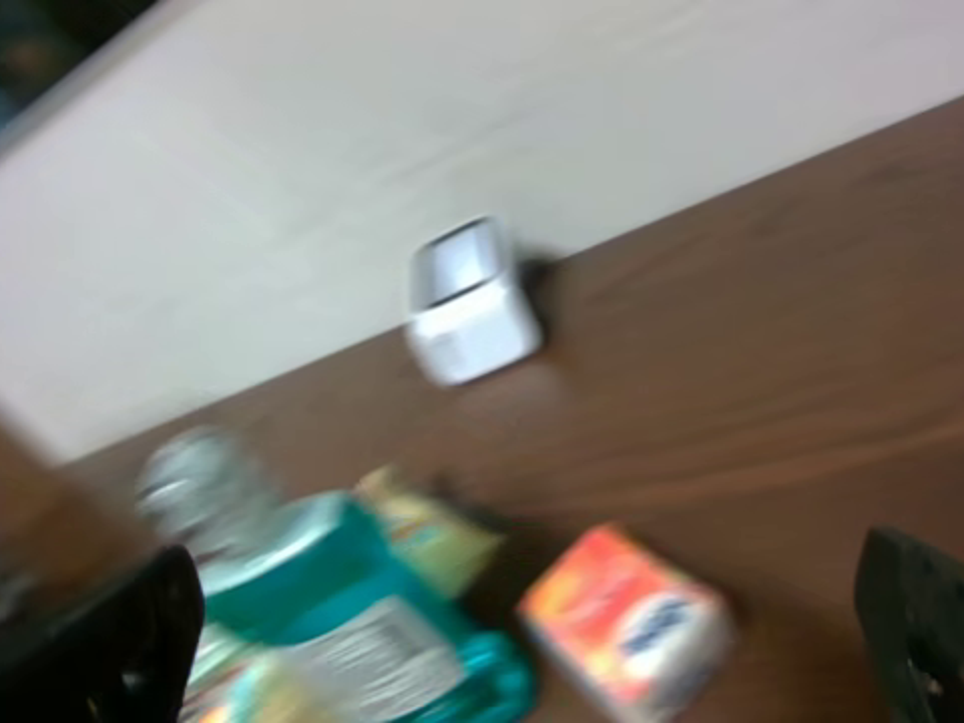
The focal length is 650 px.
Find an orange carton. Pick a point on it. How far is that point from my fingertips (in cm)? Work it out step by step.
Where the fingertips would meet: at (512, 597), depth ≈ 9.5 cm
Orange carton: at (629, 621), depth ≈ 24.7 cm
Ahead = object depth − fingertip depth = 24.7 − 9.5 = 15.2 cm
Right of the fingertips ≈ 4.4 cm
Down from the fingertips ≈ 6.5 cm
Distance = √(ahead² + right² + down²) = √(15.2² + 4.4² + 6.5²) = 17.1 cm
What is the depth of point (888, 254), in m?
0.386
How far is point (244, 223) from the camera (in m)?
0.673
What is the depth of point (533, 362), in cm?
49.8
